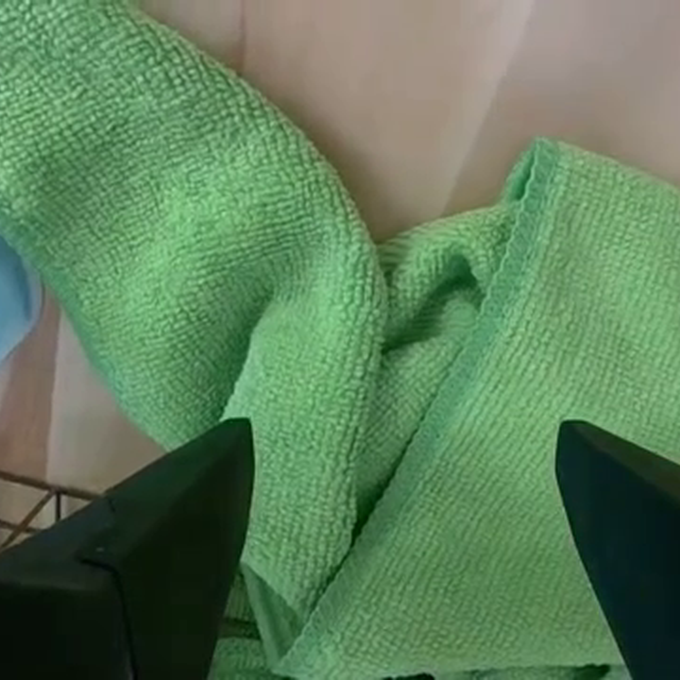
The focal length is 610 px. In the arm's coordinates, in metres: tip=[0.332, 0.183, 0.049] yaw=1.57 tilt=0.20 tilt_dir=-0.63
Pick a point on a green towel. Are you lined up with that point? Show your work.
Green towel: at (410, 352)
Going straight down, the gripper lands at: (418, 374)
Gap right in the image ≈ -0.002 m
Gap up in the image ≈ 0.003 m
Image right, in the arm's axes = (cos(yaw), sin(yaw)) = (cos(1.57), sin(1.57)) = (0.001, 1.000)
Image up, in the arm's axes = (-sin(yaw), cos(yaw)) = (-1.000, 0.001)
Move = gap right × image right + gap up × image up = -0.002 × (0.001, 1.000) + 0.003 × (-1.000, 0.001) = (-0.003, -0.002) m
New position = tip + move = (0.332, 0.183) + (-0.003, -0.002) = (0.329, 0.181) m
Distance to move = √((-0.003)² + (-0.002)²) = 0.004 m
Lined up (within 0.02 m)? 0.004 < 0.02, so yes
